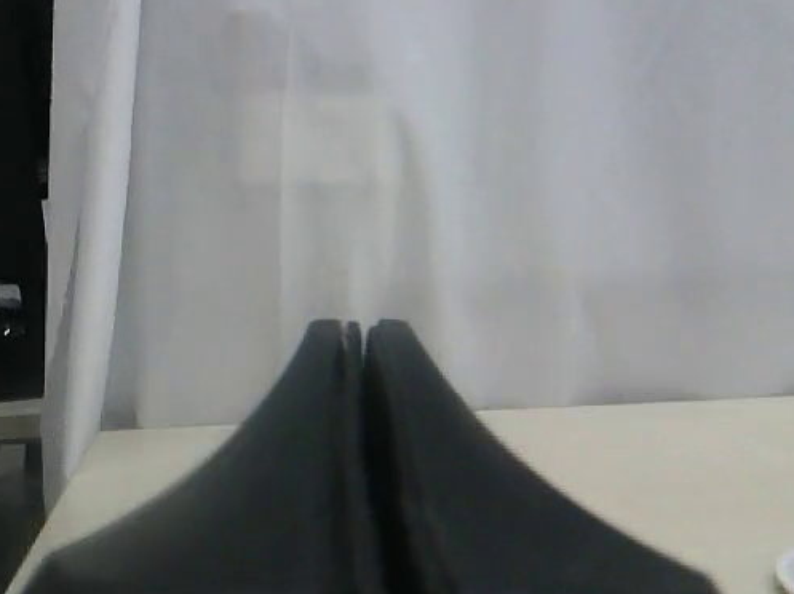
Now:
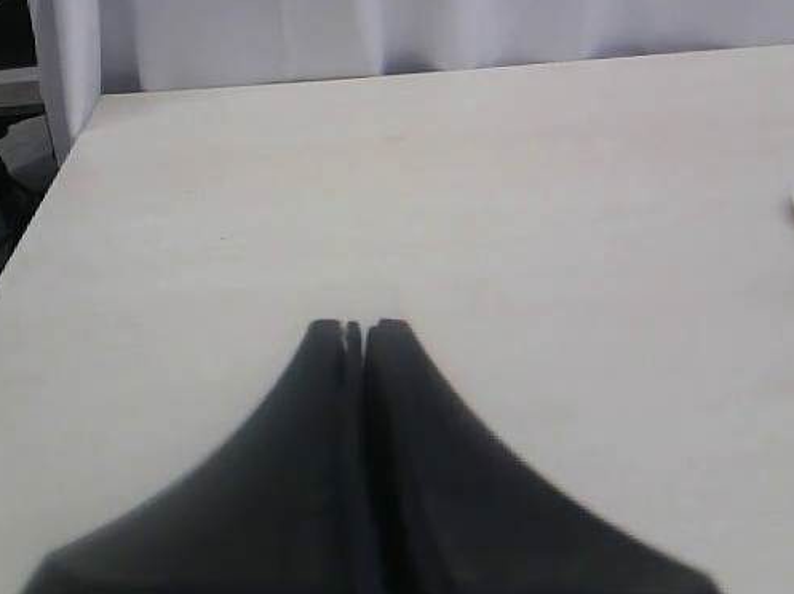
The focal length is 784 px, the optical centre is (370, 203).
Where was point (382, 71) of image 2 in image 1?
hidden
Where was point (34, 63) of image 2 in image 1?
[40, 395]
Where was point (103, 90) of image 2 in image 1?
[101, 426]
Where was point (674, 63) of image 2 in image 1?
[650, 412]
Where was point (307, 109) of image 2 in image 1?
hidden
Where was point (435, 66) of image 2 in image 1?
hidden
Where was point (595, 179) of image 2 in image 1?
hidden
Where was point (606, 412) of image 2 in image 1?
out of view
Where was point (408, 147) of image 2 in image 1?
hidden
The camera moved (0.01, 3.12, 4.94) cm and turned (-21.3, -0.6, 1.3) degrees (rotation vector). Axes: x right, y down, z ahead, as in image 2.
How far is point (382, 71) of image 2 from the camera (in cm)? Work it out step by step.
Same point in image 1: hidden, so can't triangulate
Depth by eye: about 67.6 cm
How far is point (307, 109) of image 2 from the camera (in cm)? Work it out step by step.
Same point in image 1: hidden, so can't triangulate
Depth by eye: about 63.4 cm
